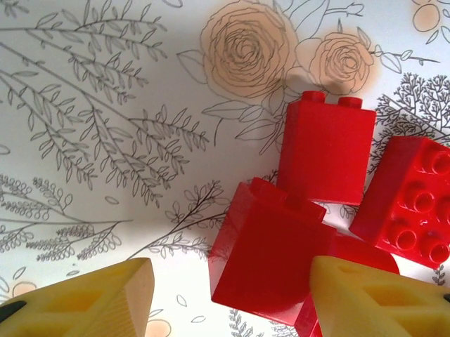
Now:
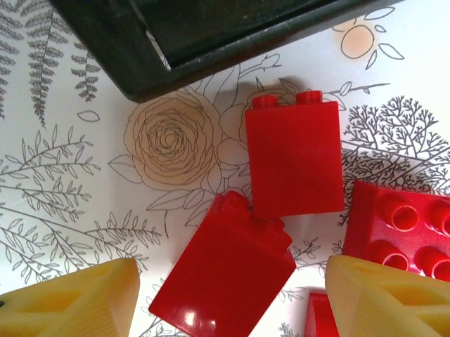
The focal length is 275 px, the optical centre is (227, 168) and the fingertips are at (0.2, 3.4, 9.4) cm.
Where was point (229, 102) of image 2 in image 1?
[310, 33]
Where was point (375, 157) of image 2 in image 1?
[411, 121]
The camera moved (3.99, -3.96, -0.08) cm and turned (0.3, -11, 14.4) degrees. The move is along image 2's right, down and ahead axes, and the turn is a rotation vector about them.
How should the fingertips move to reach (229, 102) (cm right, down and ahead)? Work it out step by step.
Same point in image 1: (310, 33)
Lens distortion: small
Without the rotation = (310, 33) rotated by (-0.3, 11, -14.4) degrees = (331, 1)
Shift in x = 331 - 229 = 102 px
Pixels from centre = 331 - 227 = 104 px
Depth = (focal length * move right - pixels from centre * move ahead) / shift = (275 * 3.99 - 104 * (-0.08)) / 102 = (1097.25 - (-8.32)) / 102 = 1105.57 / 102 = 10.8 cm
Right of the camera = (x - centre x) * depth / focal length = (229 - 227) * 10.8 / 275 = 0.1 cm
Down from the camera = (y - centre y) * depth / focal length = (102 - 168) * 10.8 / 275 = -2.6 cm
Offset = (right, down, depth) - fingertips = (0.1, -2.6, 10.8) - (0.2, 3.4, 9.4) = (-0.1, -6.0, 1.4) cm
If I closed now, would that point be between the fingertips? no
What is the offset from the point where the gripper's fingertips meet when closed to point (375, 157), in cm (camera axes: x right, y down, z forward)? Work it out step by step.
Same point in image 1: (411, 121)
Lens distortion: small
Without the rotation = (411, 121) rotated by (-0.3, 11, -14.4) degrees = (477, 56)
Shift in x = 477 - 375 = 102 px
Pixels from centre = 477 - 227 = 250 px
Depth = (focal length * move right - pixels from centre * move ahead) / shift = (275 * 3.99 - 250 * (-0.08)) / 102 = (1097.25 - (-20)) / 102 = 1117.25 / 102 = 11.0 cm
Right of the camera = (x - centre x) * depth / focal length = (375 - 227) * 11.0 / 275 = 5.9 cm
Down from the camera = (y - centre y) * depth / focal length = (157 - 168) * 11.0 / 275 = -0.4 cm
Offset = (right, down, depth) - fingertips = (5.9, -0.4, 11.0) - (0.2, 3.4, 9.4) = (5.7, -3.8, 1.6) cm
If I closed now, would that point be between the fingertips? no
